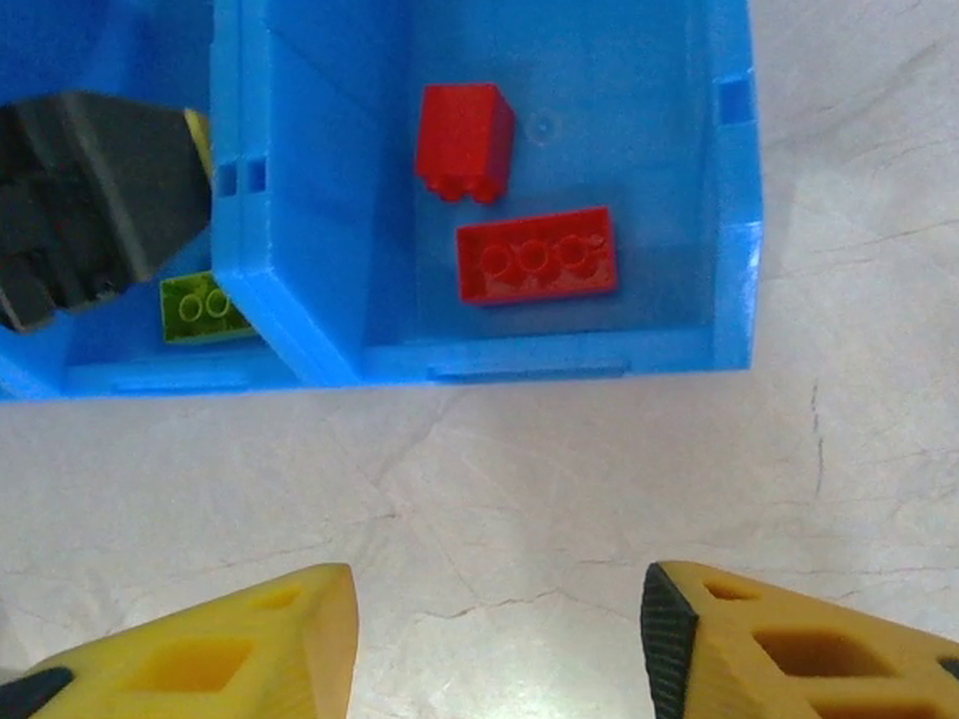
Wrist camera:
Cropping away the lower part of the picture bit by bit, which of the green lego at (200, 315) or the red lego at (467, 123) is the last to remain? The red lego
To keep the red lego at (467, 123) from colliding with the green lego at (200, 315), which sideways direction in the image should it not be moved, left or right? Left
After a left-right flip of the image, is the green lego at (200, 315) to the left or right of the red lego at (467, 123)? Right
